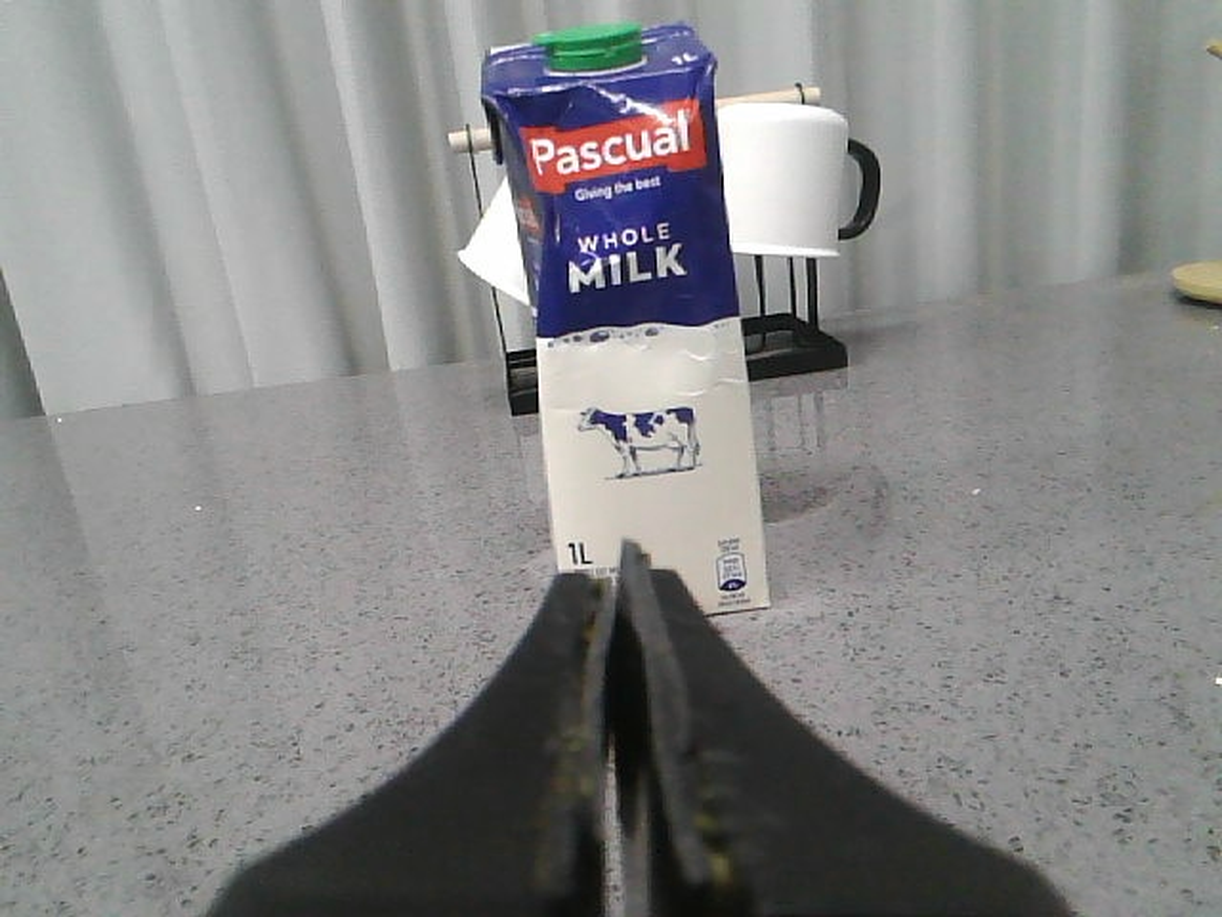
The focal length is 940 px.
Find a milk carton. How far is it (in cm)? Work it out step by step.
Pixel: (600, 113)
Edge pixels: (538, 331), (737, 311)
Apparent size = sqrt((737 - 538)^2 + (331 - 311)^2) = 200 px
Real size: about 6.5 cm
Depth = focal length * real size / apparent size = 940 * 6.5 / 200 = 30.6 cm
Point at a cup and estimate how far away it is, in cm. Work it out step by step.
Pixel: (783, 151)
Edge pixels: (799, 106), (799, 255)
Apparent size = 255 - 106 = 149 px
Real size: about 8.6 cm
Depth = focal length * real size / apparent size = 940 * 8.6 / 149 = 54.3 cm
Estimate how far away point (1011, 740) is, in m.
0.262
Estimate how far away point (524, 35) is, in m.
0.728
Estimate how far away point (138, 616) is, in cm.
40.1
